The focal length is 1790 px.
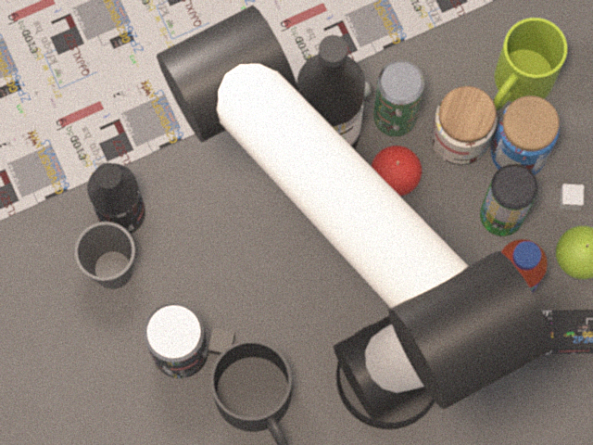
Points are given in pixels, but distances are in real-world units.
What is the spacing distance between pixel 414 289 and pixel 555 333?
645 millimetres

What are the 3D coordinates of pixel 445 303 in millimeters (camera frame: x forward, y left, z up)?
(1424, -118, -64)

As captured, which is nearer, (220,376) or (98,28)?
(220,376)

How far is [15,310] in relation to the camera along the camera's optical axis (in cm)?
210.6

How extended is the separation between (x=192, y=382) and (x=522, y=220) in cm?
42.6

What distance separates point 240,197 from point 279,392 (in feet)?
0.788

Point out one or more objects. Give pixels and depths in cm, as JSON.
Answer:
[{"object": "jar", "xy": [463, 125], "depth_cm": 205.6}, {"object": "can", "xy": [509, 199], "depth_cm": 200.0}]

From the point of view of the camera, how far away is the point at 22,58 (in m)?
3.181

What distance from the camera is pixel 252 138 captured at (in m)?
1.596

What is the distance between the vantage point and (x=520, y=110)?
2.035 m

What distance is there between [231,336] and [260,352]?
1.73 inches

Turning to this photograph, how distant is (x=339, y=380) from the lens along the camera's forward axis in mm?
2051

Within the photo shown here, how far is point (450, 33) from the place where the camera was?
2.191 metres

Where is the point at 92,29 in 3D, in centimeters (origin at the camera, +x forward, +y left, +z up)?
(319.5, 36.4, 34.4)

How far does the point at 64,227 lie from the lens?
2131 mm

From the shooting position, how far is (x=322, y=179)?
5.037ft

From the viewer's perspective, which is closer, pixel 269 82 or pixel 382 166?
pixel 269 82
